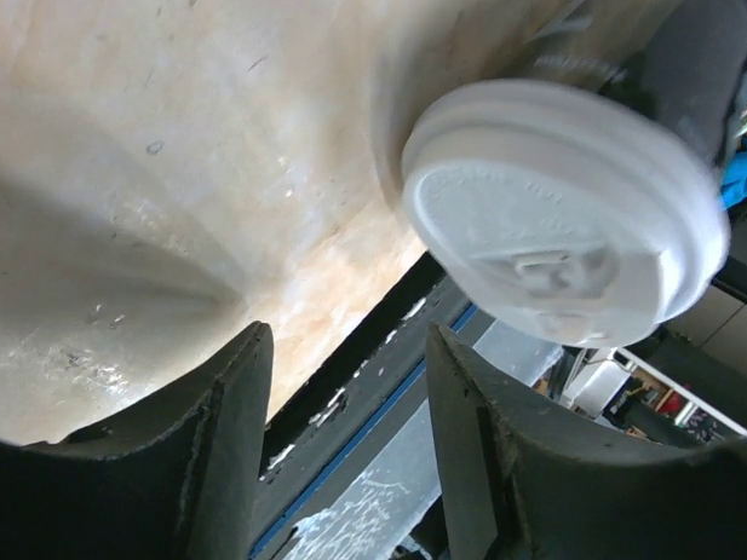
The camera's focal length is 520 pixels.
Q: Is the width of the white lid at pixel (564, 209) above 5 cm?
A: Yes.
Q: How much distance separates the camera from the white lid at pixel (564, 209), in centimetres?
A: 12.0
